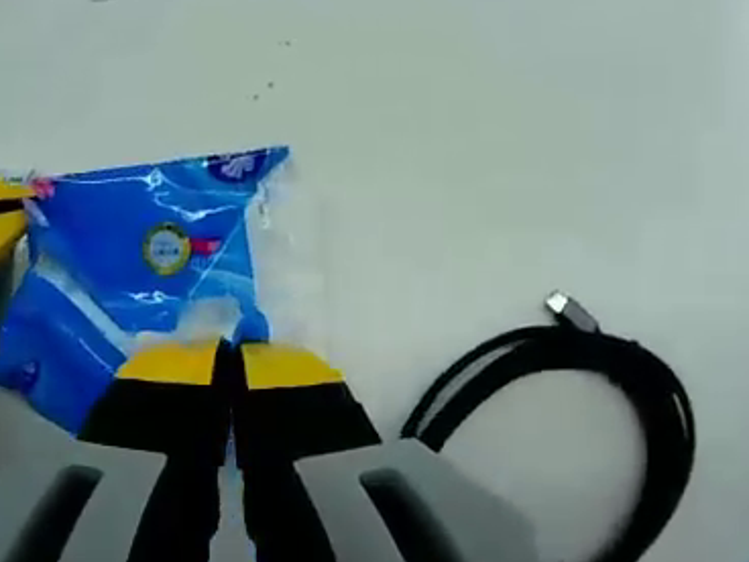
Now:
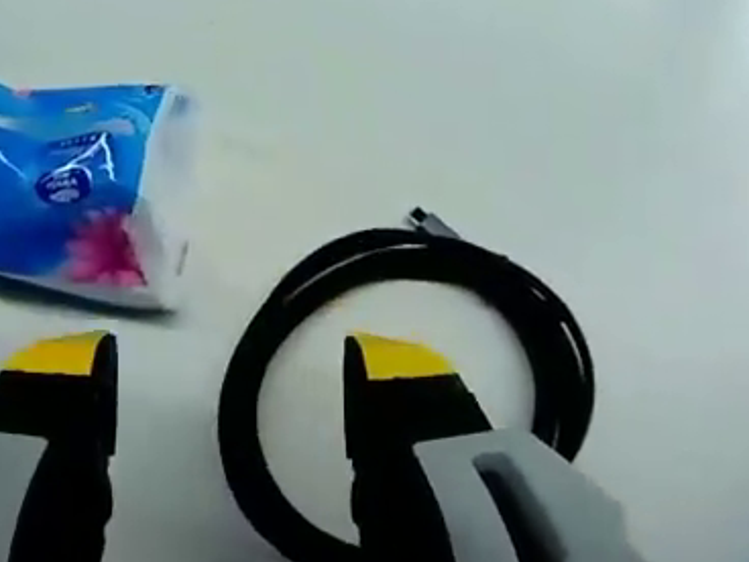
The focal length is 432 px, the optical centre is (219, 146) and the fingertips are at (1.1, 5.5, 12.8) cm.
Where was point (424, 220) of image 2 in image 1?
[564, 307]
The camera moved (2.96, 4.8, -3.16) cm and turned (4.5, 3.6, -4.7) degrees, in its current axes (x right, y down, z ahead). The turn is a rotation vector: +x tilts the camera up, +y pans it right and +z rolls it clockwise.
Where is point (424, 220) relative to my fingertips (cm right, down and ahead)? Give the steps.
In image 1: (564, 307)
Lens distortion: too large to triangulate
Depth ≈ 15.3 cm
Right of the camera ≈ 8.0 cm
Down from the camera ≈ 2.9 cm
Offset = (right, down, depth) - fingertips = (8.0, 2.9, 15.3) - (1.1, 5.5, 12.8) = (6.9, -2.6, 2.5) cm
Between the fingers? no
